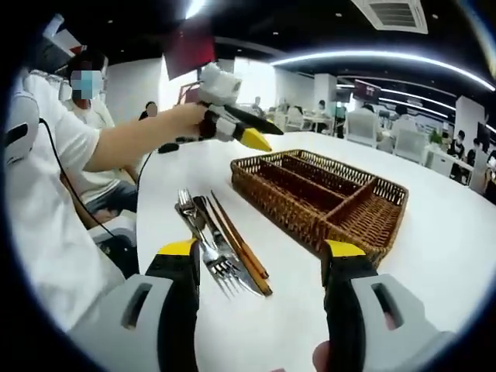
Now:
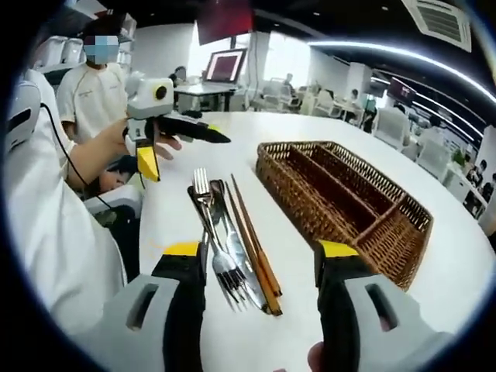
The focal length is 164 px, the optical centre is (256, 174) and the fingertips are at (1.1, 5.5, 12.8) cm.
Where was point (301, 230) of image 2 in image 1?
[277, 223]
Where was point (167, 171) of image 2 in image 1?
[154, 195]
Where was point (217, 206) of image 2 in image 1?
[202, 216]
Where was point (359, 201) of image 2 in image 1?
[328, 191]
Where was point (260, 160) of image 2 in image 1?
[234, 174]
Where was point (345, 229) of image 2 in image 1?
[319, 216]
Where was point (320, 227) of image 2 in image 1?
[293, 217]
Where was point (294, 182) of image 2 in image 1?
[266, 187]
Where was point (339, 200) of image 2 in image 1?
[310, 195]
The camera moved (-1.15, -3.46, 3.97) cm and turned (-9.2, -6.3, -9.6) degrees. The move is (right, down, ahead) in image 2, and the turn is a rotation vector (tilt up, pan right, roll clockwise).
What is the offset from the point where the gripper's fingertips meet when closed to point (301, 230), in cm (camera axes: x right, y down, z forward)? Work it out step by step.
Match in image 1: (277, 223)
Lens distortion: small
Corrected for the turn = (277, 223) rotated by (9.2, 6.3, 9.6) degrees = (288, 200)
Shift in y = 200 − 230 = -30 px
Pixels from centre = 200 − 174 = 26 px
Depth = (focal length × move down − pixels from centre × move ahead) / shift = (164 × (-3.46) − 26 × 3.97) / (-30) = (-567.44 − 103.22) / (-30) = -670.66 / (-30) = 22.4 cm
Right of the camera ≈ 6.6 cm
Down from the camera ≈ 8.2 cm
Offset = (right, down, depth) − fingertips = (6.6, 8.2, 22.4) − (1.1, 5.5, 12.8) = (5.5, 2.7, 9.6) cm
Between the fingers? no
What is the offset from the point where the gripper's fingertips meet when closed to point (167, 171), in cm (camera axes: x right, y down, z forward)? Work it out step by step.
Match in image 1: (154, 195)
Lens distortion: too large to triangulate
Depth ≈ 30.1 cm
Right of the camera ≈ -18.4 cm
Down from the camera ≈ -0.6 cm
Offset = (right, down, depth) − fingertips = (-18.4, -0.6, 30.1) − (1.1, 5.5, 12.8) = (-19.5, -6.1, 17.3) cm
Between the fingers? no
